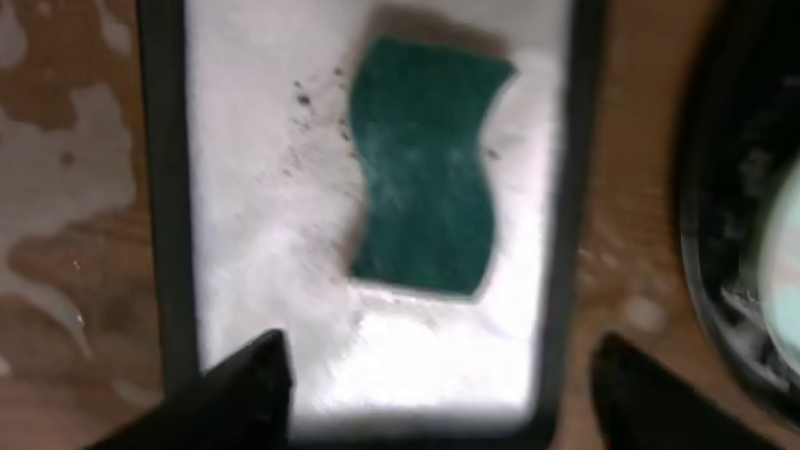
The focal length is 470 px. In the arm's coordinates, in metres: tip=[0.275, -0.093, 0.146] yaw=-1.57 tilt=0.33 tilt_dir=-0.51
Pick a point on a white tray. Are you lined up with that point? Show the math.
White tray: pixel (266, 219)
Going straight down, the gripper lands at: (397, 218)
Gap right in the picture ≈ -0.060 m
Gap up in the picture ≈ -0.004 m
Picture right, in the arm's axes = (cos(yaw), sin(yaw)) = (cos(-1.57), sin(-1.57)) = (0.001, -1.000)
Picture up, in the arm's axes = (-sin(yaw), cos(yaw)) = (1.000, 0.001)
Move = gap right × picture right + gap up × picture up = -0.060 × (0.001, -1.000) + (-0.004) × (1.000, 0.001) = (-0.004, 0.060) m
Target = tip + move = (0.275, -0.093) + (-0.004, 0.060) = (0.271, -0.033) m
Distance to move = √((-0.004)² + 0.060²) = 0.060 m
Lined up (within 0.02 m)? 0.060 ≥ 0.02, so no
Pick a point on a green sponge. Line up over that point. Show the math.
Green sponge: pixel (426, 167)
Going straight down, the gripper lands at: (397, 218)
Gap right in the picture ≈ 0.014 m
Gap up in the picture ≈ 0.022 m
Picture right, in the arm's axes = (cos(yaw), sin(yaw)) = (cos(-1.57), sin(-1.57)) = (0.001, -1.000)
Picture up, in the arm's axes = (-sin(yaw), cos(yaw)) = (1.000, 0.001)
Move = gap right × picture right + gap up × picture up = 0.014 × (0.001, -1.000) + 0.022 × (1.000, 0.001) = (0.022, -0.014) m
Target = tip + move = (0.275, -0.093) + (0.022, -0.014) = (0.297, -0.107) m
Distance to move = √(0.022² + (-0.014)²) = 0.026 m
Lined up before the move (within 0.02 m)? 0.026 ≥ 0.02, so no
